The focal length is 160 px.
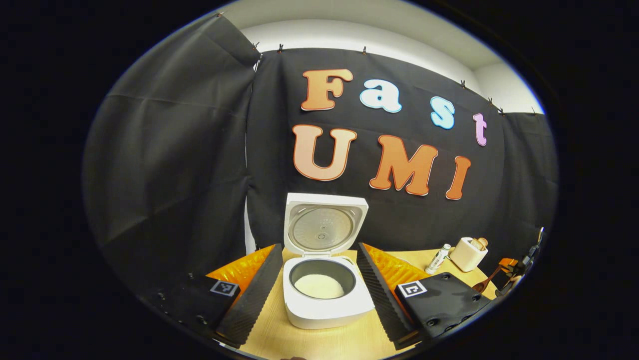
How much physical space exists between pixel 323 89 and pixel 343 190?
2.044ft

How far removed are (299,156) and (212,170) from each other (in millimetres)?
445

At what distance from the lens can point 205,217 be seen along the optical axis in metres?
0.569

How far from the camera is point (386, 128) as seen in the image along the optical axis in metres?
0.717

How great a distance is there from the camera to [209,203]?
0.595m

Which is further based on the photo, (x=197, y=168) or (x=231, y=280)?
(x=197, y=168)

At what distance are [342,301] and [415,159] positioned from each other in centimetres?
77.6

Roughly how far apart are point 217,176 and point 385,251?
1055mm

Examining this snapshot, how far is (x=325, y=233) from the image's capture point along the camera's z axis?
474mm

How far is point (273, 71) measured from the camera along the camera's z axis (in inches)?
28.30

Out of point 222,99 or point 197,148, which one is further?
point 222,99

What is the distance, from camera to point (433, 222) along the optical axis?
2.549 feet

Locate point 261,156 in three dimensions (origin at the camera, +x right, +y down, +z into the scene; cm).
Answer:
(-33.5, -17.2, 85.7)

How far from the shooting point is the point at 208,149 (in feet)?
1.796

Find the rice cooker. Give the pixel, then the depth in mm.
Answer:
(327, 295), 401 mm

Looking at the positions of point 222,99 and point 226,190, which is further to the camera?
point 226,190

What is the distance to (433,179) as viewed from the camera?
72.8 centimetres

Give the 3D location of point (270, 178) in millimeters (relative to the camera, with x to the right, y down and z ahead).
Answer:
(-290, -27, 898)
